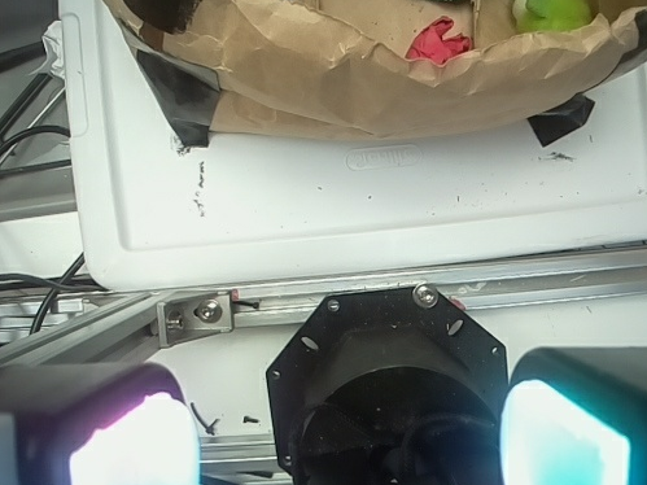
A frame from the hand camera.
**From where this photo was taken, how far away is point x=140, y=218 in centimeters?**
29.6 centimeters

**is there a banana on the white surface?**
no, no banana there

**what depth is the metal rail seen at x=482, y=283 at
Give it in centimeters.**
28.7 centimeters

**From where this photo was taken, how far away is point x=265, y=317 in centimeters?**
29.1 centimeters

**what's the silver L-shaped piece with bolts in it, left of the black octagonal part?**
It's a metal corner bracket joining the frame rails.

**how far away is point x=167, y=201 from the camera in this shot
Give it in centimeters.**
29.5 centimeters

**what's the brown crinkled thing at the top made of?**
looks like paper

